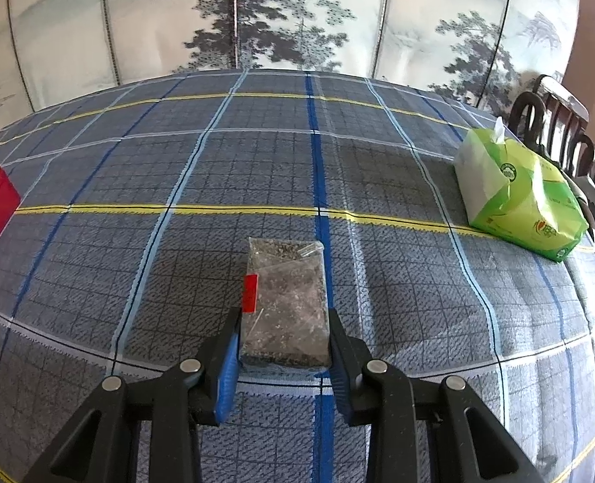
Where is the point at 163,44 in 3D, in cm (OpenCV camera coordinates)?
(-44.7, -68.6, 64.7)

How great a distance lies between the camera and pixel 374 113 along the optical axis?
0.30 metres

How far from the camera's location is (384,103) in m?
0.33

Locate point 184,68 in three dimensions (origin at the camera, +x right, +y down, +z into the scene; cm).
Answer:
(-38.7, -61.3, 73.2)

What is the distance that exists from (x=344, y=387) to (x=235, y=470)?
0.216ft

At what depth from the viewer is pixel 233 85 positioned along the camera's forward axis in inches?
13.15

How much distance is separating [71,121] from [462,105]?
2.352 feet

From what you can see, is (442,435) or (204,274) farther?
(204,274)

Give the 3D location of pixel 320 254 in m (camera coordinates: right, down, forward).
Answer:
(0.011, 0.006, 0.123)

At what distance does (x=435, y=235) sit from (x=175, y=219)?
0.595 feet

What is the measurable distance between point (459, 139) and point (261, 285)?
33.6 centimetres

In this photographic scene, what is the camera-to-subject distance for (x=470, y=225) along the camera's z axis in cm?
18.6

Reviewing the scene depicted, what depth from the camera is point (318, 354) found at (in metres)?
0.09

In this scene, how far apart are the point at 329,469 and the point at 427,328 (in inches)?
3.47

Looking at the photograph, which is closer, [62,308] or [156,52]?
[62,308]

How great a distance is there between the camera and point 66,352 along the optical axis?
9.8cm

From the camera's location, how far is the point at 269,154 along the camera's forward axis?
21.7 centimetres

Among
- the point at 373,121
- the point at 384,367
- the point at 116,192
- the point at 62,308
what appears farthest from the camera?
the point at 373,121

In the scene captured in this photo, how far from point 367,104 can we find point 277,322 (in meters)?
0.32

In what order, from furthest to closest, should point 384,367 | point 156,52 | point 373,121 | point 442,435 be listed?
point 156,52 → point 373,121 → point 384,367 → point 442,435

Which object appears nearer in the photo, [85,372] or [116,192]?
[85,372]

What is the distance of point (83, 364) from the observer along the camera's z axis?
97 millimetres

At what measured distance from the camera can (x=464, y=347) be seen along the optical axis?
0.12 m
